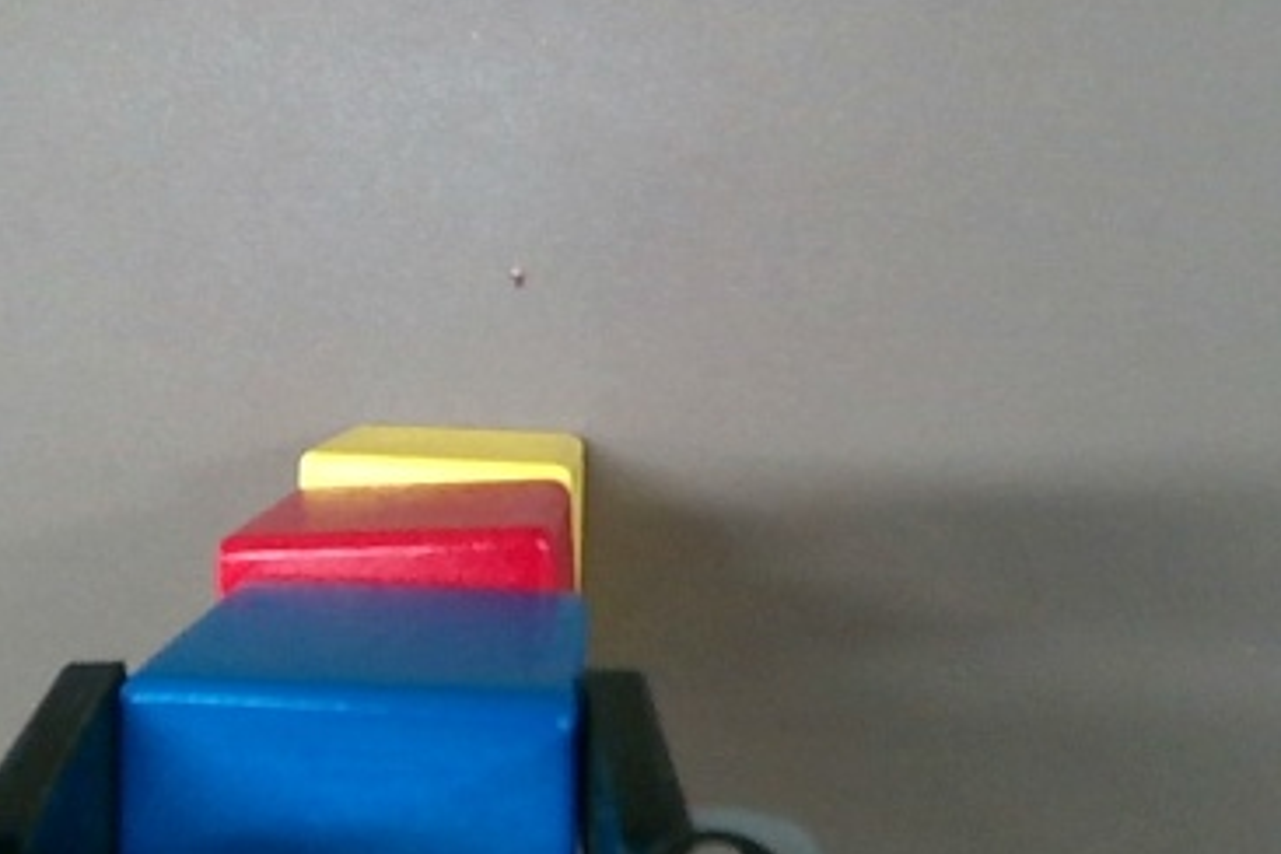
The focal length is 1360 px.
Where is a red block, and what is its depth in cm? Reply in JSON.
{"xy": [425, 533], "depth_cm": 19.0}
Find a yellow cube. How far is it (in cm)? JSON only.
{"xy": [369, 456], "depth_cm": 25.2}
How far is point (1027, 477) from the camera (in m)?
0.276
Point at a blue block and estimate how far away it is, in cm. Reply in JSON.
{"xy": [348, 838], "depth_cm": 13.6}
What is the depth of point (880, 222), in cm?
28.2
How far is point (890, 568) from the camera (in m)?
0.280
